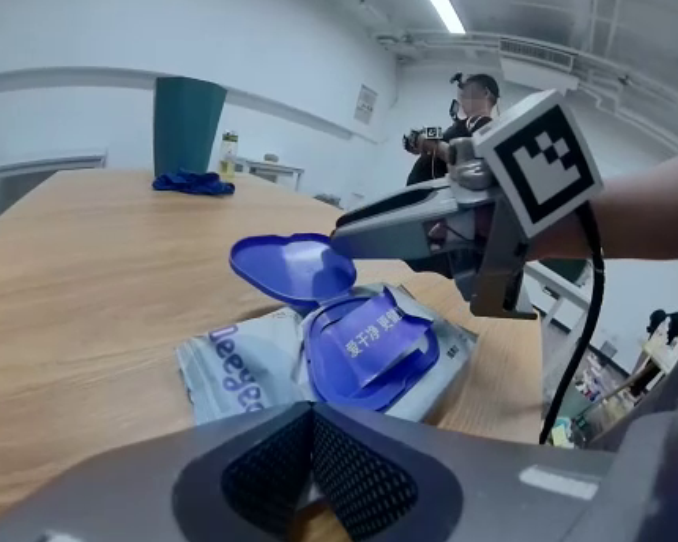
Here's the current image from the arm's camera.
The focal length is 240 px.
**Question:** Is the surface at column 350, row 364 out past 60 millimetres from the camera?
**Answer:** Yes

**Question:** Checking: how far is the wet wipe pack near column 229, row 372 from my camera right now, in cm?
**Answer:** ~10.3 centimetres

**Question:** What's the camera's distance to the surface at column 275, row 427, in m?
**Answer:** ~0.079 metres

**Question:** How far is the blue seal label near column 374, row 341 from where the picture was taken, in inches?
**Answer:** ~5.4 inches

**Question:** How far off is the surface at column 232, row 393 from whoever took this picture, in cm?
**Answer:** ~9.7 centimetres

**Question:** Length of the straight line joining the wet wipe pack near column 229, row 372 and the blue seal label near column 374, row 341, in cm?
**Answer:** ~8.2 centimetres

